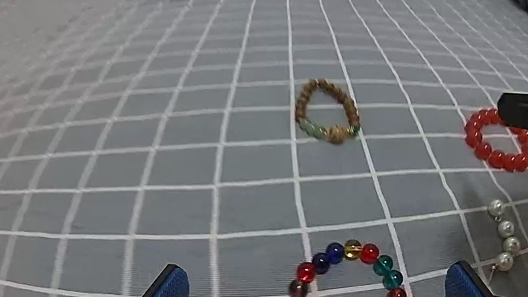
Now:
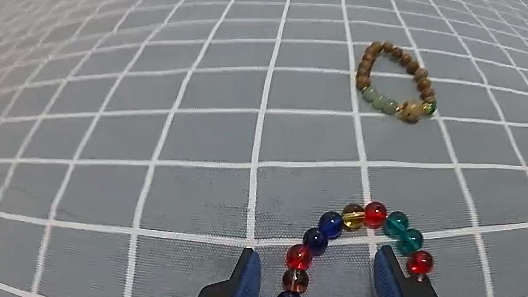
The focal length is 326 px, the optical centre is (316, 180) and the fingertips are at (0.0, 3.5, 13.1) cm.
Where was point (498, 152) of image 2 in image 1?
[414, 159]
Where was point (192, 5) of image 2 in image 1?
[164, 55]
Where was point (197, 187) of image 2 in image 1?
[175, 204]
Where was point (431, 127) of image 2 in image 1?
[355, 145]
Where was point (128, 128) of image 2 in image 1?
[120, 163]
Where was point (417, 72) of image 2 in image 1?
[346, 102]
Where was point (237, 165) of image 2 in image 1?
[204, 186]
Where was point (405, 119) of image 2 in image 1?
[333, 142]
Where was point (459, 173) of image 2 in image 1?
[376, 180]
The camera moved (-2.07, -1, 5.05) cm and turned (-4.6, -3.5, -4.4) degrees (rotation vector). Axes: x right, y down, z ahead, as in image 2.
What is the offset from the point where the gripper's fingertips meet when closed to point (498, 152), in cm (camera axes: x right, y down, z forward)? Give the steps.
Same point in image 1: (414, 159)
Lens distortion: too large to triangulate
Depth ≈ 16.7 cm
Right of the camera ≈ 10.5 cm
Down from the camera ≈ -1.6 cm
From the fingertips = (right, down, depth) - fingertips = (10.5, -1.6, 16.7) - (0.0, 3.5, 13.1) = (10.5, -5.1, 3.6) cm
Between the fingers? no
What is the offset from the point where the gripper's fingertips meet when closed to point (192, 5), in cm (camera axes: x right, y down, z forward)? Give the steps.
Same point in image 1: (164, 55)
Lens distortion: too large to triangulate
Depth ≈ 24.8 cm
Right of the camera ≈ -11.1 cm
Down from the camera ≈ -15.7 cm
From the fingertips = (right, down, depth) - fingertips = (-11.1, -15.7, 24.8) - (0.0, 3.5, 13.1) = (-11.1, -19.2, 11.7) cm
Between the fingers? no
